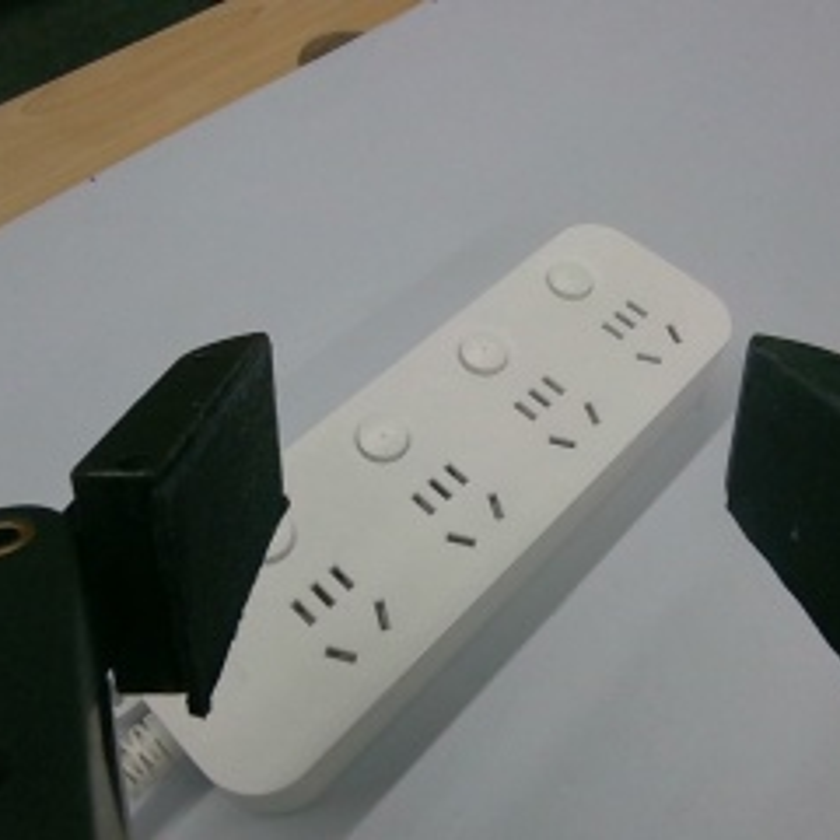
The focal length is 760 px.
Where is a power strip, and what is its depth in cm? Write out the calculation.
Location: (470, 456)
Edges: (183, 747), (653, 257)
Size in the image = sqrt((653 - 183)^2 + (747 - 257)^2) = 679 px
Physical size: about 20.1 cm
Depth = focal length * physical size / size in the image = 760 * 20.1 / 679 = 22.5 cm
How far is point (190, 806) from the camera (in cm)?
19.3
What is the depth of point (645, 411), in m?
0.225
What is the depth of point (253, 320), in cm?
27.8
